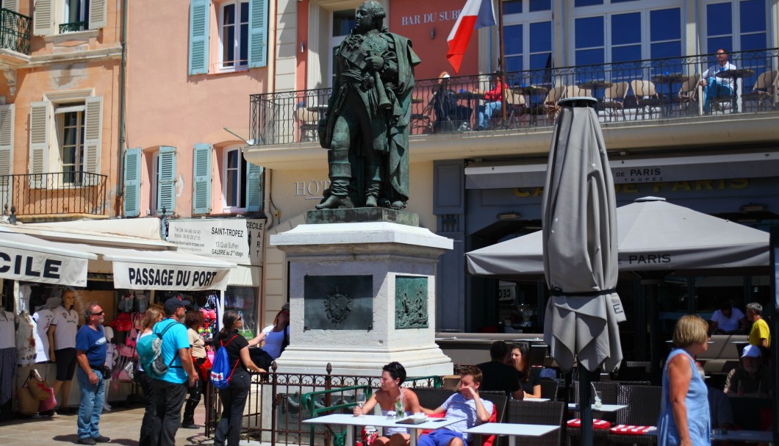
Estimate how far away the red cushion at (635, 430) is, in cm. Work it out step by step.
Edges: (609, 429), (655, 431)
True size: about 36.0 cm
Size in the image = sqrt((655 - 609)^2 + (431 - 429)^2) = 46 px
Focal length: about 980 px
Distance from the camera = focal length * true size / size in the image = 980 * 36.0 / 46 = 767.0 cm
